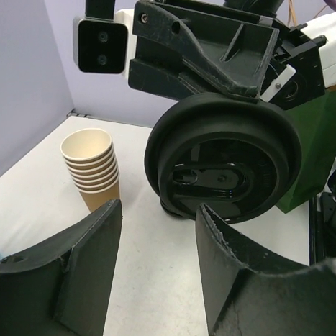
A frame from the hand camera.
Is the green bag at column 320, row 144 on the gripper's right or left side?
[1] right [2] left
1
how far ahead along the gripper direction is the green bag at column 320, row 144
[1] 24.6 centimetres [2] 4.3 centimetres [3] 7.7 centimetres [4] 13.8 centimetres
1
